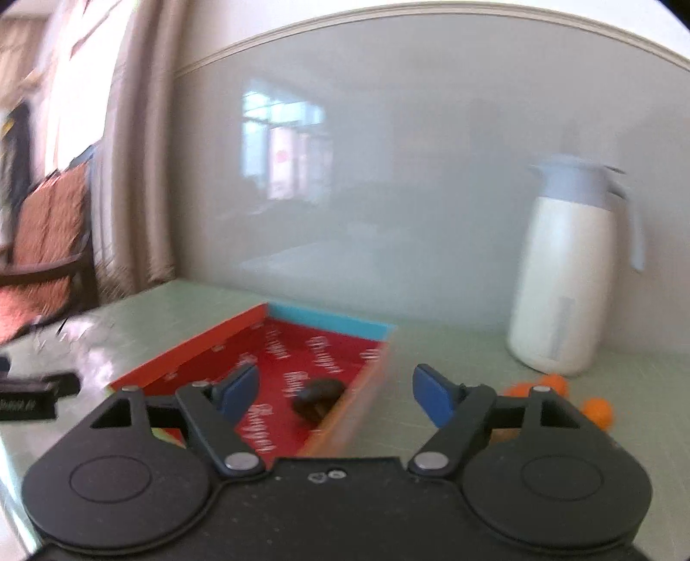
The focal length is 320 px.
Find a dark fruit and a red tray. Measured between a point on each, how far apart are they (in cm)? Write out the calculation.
Dark fruit: at (318, 396), depth ~ 28.1 cm
Red tray: at (327, 345), depth ~ 38.3 cm
Difference across the image ~ 3.2 cm
Depth difference = 38.3 - 28.1 = 10.2 cm
Total distance = sqrt(difference across the image**2 + depth difference**2) = sqrt(3.2**2 + 10.2**2) = 10.7 cm
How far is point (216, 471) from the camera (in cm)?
5.4
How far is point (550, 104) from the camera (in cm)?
34.6
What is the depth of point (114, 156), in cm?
56.6
